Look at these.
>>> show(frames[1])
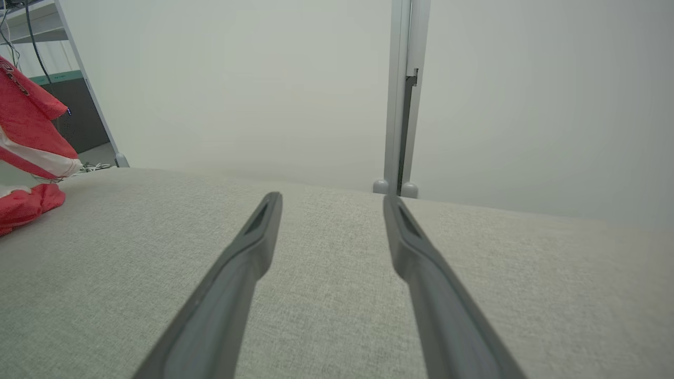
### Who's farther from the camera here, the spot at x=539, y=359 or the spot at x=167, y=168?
It's the spot at x=167, y=168.

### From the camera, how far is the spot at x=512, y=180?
Somewhere near 54.0 centimetres.

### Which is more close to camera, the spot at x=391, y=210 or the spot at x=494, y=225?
The spot at x=391, y=210, it seems.

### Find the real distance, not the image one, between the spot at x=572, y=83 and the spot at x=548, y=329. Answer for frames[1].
It's about 46.5 centimetres.

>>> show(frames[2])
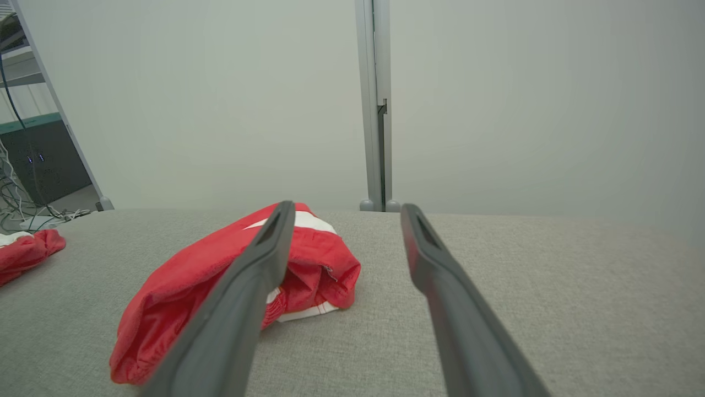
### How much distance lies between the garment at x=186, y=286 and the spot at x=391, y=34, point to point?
Around 56.6 centimetres, point to point.

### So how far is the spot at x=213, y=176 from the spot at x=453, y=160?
Estimated: 66.7 centimetres.

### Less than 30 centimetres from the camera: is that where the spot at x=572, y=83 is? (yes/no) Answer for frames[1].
no

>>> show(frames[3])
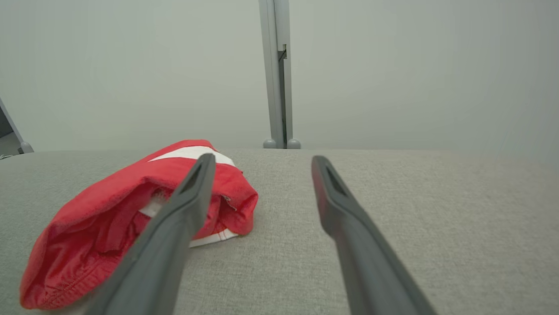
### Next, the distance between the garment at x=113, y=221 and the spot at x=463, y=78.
About 70.6 centimetres apart.

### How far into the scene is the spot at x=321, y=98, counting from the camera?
That's 63.0 centimetres.

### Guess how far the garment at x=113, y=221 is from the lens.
The depth is 18.6 centimetres.

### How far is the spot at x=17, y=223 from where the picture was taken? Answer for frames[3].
27.5 centimetres.

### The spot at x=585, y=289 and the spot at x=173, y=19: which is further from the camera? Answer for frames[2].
I think the spot at x=173, y=19.

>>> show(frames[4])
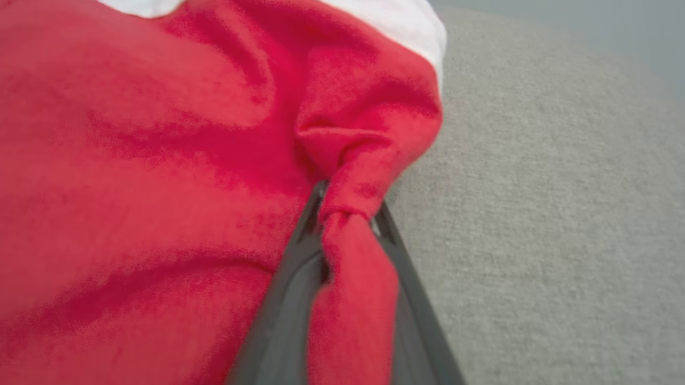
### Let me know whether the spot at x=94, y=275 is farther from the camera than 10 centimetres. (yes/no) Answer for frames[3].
yes

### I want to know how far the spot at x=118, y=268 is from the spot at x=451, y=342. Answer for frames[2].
Straight line: 42.5 centimetres.

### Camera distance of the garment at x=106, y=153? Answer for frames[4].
I'd estimate 10.8 centimetres.

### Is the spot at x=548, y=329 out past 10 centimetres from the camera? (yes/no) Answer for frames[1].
yes

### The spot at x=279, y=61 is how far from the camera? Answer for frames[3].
61.4 centimetres.

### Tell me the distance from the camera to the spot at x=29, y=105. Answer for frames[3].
About 76.7 centimetres.

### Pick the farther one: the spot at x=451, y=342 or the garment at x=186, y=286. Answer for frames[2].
The garment at x=186, y=286 is the more distant one.

